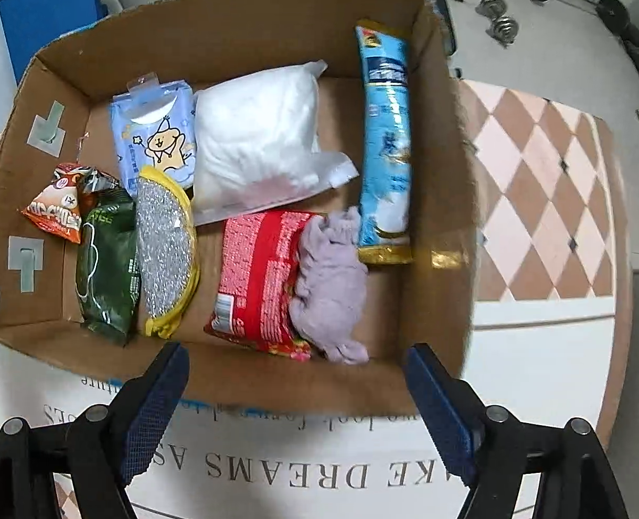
I want to know how far the orange snack bag @ <57, 214> is from the camera.
Answer:
6.9 in.
Camera distance of the long blue packet @ <387, 151>?
Answer:
7.0 in.
For the log: distance between the green wipes pack @ <107, 266> and the long blue packet @ <387, 151>?
Answer:
7.8 in.
Hey, which is nearer the camera, the cardboard box @ <246, 30> or the table @ <534, 156>?
Answer:
The cardboard box.
Distance from camera to point <365, 483> minus distance to point <72, 227>: what is it?
Answer:
1.4 in.
